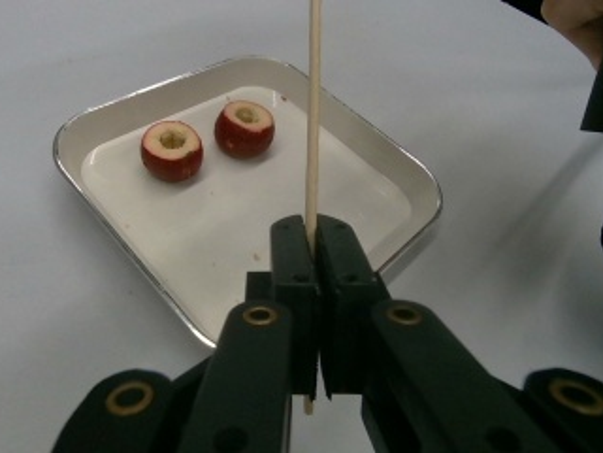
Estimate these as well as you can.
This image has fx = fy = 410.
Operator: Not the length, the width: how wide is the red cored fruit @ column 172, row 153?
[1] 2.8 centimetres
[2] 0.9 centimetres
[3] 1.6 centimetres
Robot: 1
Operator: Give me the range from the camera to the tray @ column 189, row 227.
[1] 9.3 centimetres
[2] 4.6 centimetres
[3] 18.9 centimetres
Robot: 3
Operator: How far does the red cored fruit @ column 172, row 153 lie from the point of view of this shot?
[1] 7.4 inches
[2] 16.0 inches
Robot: 1
